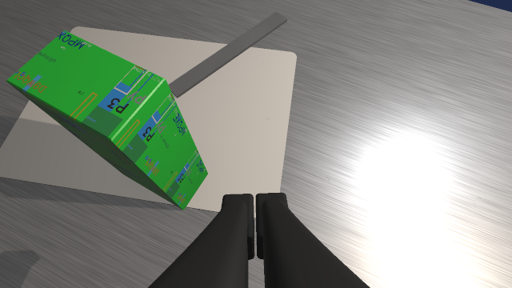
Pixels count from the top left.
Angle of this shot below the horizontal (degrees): 64
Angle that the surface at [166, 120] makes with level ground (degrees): 90
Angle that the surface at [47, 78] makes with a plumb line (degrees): 90
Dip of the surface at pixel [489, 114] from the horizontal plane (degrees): 0
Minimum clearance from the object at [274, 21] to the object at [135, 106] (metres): 0.065
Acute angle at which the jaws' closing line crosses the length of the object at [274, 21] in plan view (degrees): 41
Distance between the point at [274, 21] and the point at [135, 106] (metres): 0.309
